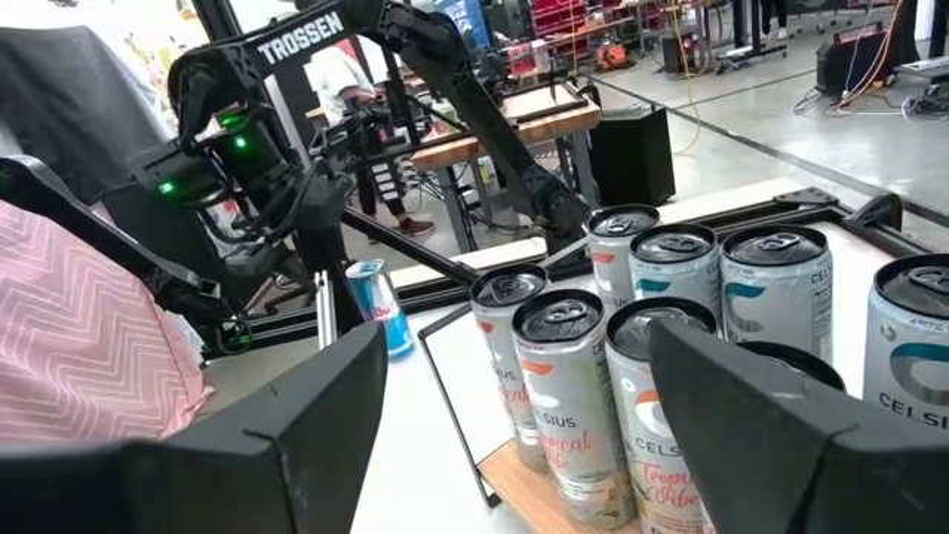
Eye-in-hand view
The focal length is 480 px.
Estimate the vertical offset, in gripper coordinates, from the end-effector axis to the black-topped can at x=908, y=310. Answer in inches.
Down 1.3 in
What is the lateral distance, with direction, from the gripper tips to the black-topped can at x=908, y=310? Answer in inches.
Right 6.9 in
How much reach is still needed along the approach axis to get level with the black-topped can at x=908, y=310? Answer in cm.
8.7 cm
